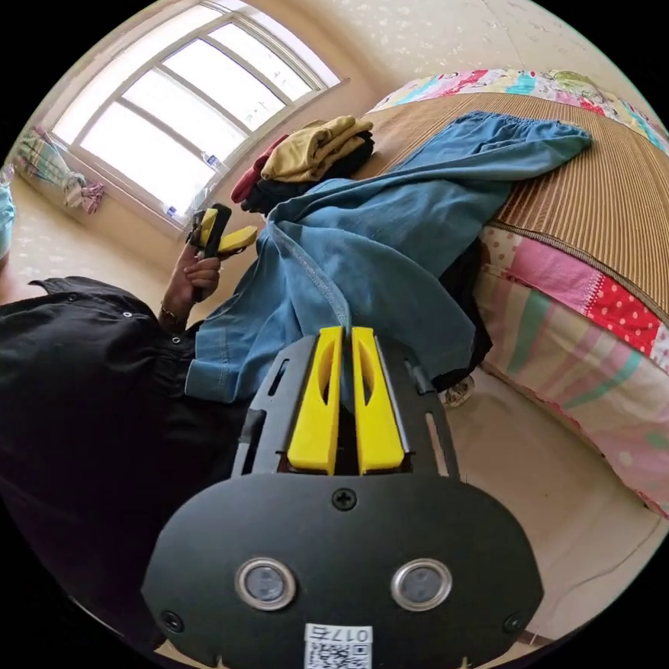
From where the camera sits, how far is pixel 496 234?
0.221m

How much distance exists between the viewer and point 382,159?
1.607 feet

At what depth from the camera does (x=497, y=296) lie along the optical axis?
9.88 inches

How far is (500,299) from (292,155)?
623mm

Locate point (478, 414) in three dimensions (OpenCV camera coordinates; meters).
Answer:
(0.485, 0.271, 0.593)

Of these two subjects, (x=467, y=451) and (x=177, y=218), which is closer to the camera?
(x=467, y=451)

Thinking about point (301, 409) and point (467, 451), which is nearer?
point (301, 409)

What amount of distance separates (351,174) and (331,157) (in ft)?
0.304

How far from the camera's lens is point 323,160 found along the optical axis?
45.1 cm

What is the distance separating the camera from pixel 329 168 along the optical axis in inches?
18.70

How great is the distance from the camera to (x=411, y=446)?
0.060 metres

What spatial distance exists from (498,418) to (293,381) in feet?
2.533

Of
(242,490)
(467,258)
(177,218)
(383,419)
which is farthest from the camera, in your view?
(177,218)

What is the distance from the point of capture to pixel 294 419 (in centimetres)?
7.1

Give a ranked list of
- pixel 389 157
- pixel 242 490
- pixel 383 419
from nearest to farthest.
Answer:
pixel 242 490
pixel 383 419
pixel 389 157

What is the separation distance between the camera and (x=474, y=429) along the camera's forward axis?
1.910 feet

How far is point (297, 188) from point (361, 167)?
209 millimetres

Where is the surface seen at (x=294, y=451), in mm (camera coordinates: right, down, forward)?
(-13, 37, 61)

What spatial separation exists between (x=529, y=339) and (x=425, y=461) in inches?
13.13

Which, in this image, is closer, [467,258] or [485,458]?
[467,258]

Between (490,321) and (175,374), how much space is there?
0.488 meters

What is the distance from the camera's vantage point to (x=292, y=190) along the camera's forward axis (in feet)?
1.695

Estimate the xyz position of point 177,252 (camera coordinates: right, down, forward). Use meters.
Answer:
(-1.105, -0.572, 1.203)
